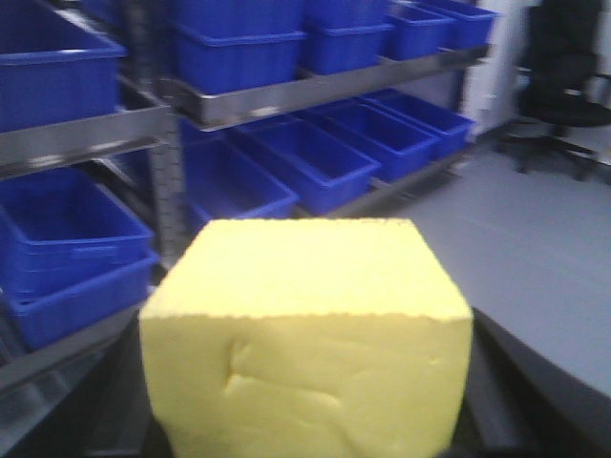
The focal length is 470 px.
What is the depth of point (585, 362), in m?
1.623
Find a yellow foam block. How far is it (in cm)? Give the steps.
Pixel: (305, 335)
Edges: (140, 338), (472, 338)
Apparent span = 472 - 140 = 332 px
Actual span ≈ 5.7 cm
Depth = focal length · actual span / apparent span = 470 · 5.7 / 332 = 8.1 cm
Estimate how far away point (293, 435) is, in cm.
8.6
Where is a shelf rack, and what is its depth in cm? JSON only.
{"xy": [239, 100], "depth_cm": 132.3}
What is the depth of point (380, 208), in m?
2.439
